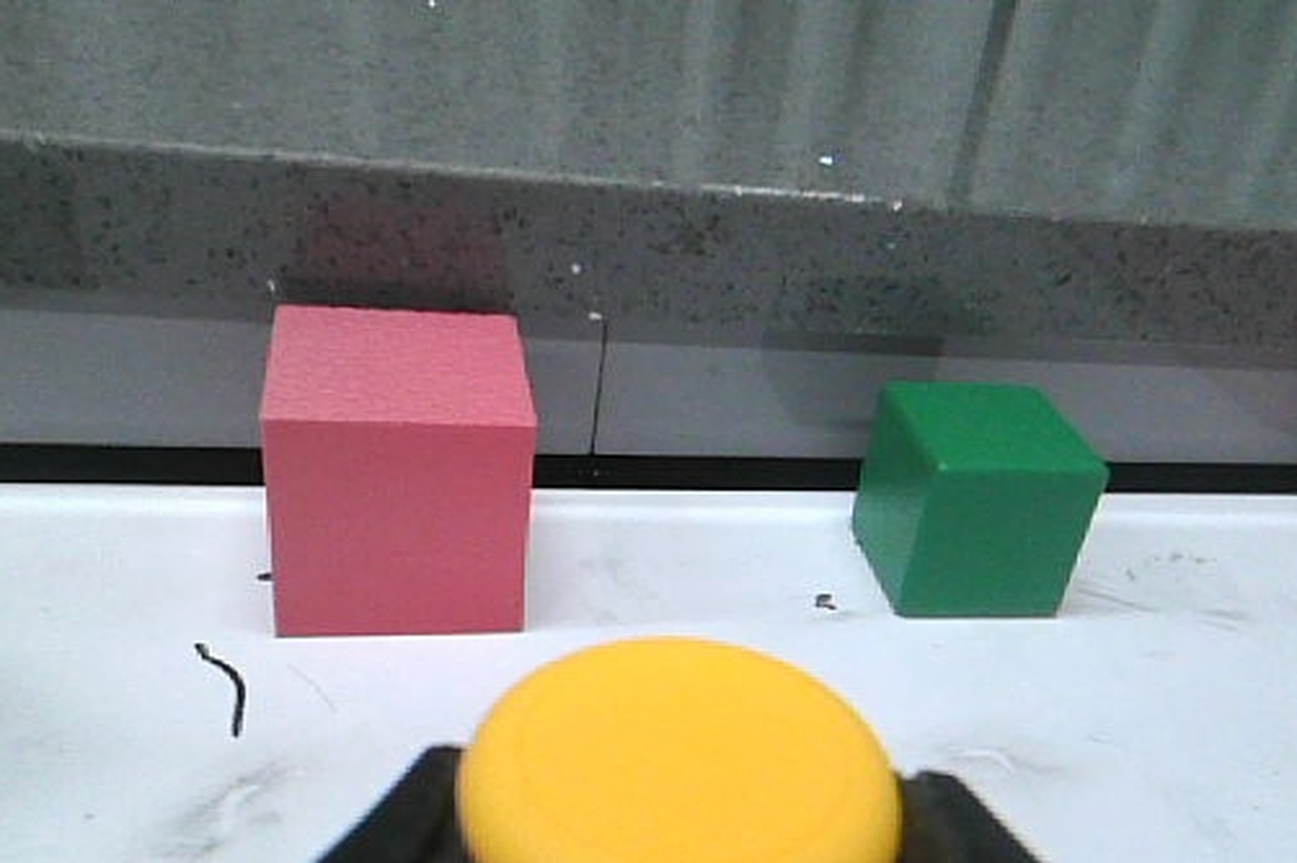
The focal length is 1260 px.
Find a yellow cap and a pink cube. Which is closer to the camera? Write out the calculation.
Yellow cap: at (680, 802), depth ≈ 10.1 cm
Pink cube: at (399, 412), depth ≈ 28.4 cm
Comparison: 10.1 < 28.4
Closer to the camera: yellow cap
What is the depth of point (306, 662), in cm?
30.0
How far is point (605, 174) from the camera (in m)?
0.33
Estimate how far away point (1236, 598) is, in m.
0.38
